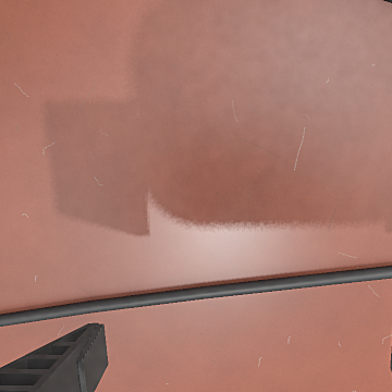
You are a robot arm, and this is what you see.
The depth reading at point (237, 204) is 8.5 inches.
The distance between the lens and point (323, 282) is 8.5 inches.
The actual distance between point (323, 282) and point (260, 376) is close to 2.3 inches.
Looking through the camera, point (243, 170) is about 8.4 inches away.
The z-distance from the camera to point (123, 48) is 8.1 inches.
